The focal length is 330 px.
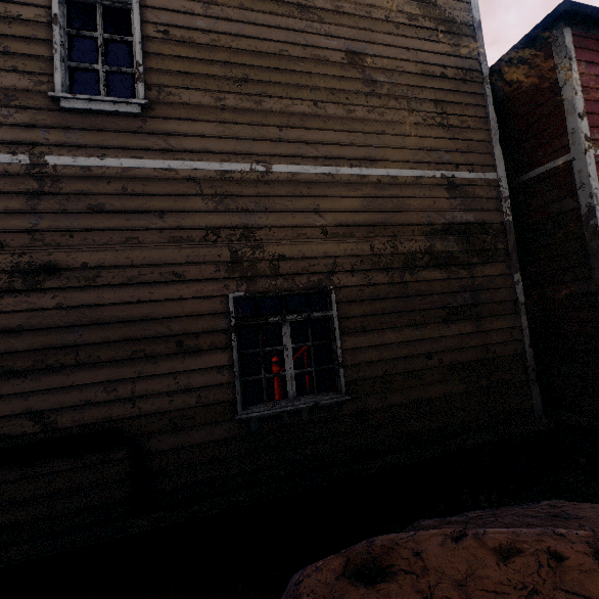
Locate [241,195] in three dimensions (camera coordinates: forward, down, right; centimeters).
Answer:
(423, -136, -75)

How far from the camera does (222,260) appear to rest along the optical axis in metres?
4.09

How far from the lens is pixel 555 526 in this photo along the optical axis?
9.49 feet

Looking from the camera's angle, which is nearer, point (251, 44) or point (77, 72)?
point (251, 44)

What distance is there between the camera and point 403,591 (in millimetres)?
1567

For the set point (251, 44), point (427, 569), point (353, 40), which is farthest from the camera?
point (353, 40)

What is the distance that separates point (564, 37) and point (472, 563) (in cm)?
693

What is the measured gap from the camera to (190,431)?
3866 millimetres

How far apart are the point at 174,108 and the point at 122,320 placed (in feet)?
8.92

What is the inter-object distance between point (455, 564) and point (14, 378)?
4160mm

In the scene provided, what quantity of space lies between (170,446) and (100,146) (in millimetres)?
3582

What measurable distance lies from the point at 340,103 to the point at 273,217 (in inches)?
82.1

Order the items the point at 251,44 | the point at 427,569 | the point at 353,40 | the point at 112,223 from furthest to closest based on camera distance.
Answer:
the point at 353,40 > the point at 251,44 > the point at 112,223 > the point at 427,569

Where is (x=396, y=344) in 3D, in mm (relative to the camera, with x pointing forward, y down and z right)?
(4698, 642, 1380)

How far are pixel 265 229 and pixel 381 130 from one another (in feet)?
8.04

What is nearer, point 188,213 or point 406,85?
point 188,213

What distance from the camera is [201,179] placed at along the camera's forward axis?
4108mm

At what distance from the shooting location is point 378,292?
467cm

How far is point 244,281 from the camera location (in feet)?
13.7

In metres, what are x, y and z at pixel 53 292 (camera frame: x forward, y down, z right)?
(3.58, -0.08, -2.69)

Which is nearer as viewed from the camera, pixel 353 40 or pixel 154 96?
pixel 154 96

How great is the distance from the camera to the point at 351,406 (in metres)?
4.43

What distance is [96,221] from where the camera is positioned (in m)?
3.74
